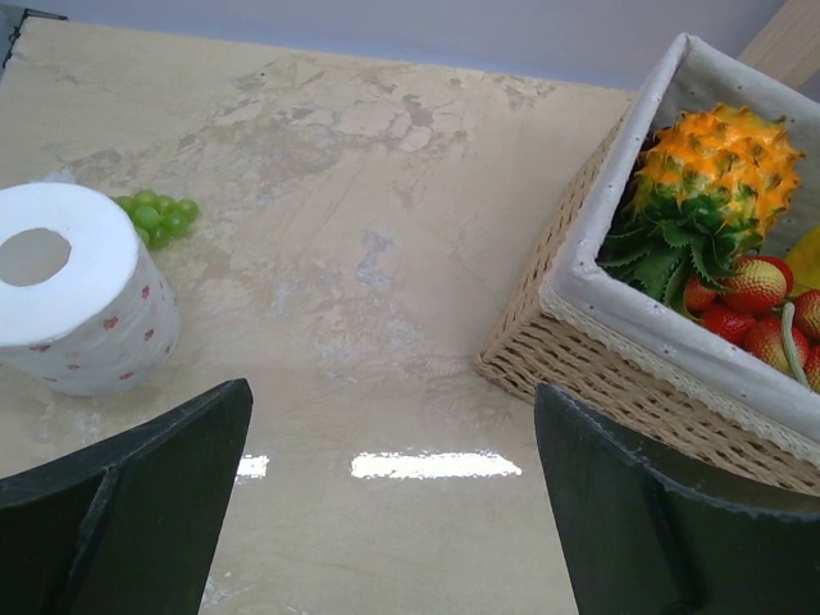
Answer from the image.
Straight-line range from the fingertips to the wicker basket located at [531, 349]: 227 millimetres.
Straight-line range from the fingertips to the bare white paper towel roll located at [90, 313]: 219 millimetres.
